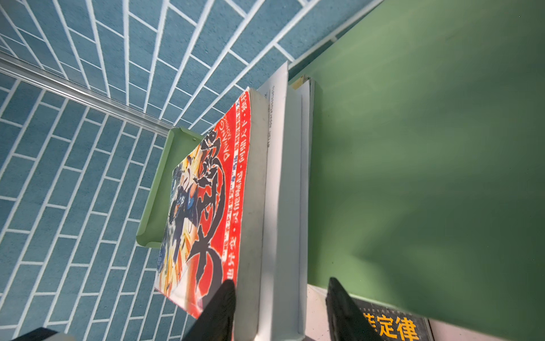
Under 0.06 metres from my fingertips to the red cover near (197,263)? Yes or no? No
